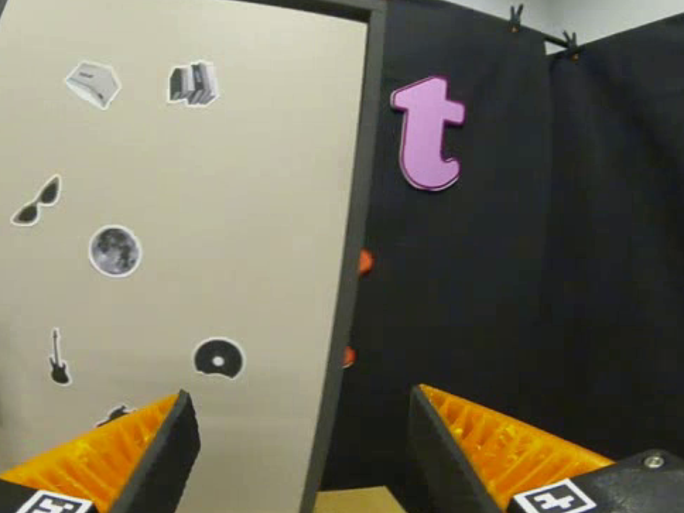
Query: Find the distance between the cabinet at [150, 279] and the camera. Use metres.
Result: 0.350 m
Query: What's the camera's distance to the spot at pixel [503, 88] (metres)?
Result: 1.213 m
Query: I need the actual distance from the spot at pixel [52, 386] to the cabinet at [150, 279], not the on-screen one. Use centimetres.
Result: 15.3 cm
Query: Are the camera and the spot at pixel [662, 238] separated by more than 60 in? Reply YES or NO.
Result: NO
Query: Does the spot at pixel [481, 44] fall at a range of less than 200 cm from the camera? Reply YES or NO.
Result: YES
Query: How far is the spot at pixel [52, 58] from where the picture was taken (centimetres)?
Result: 29.7 cm
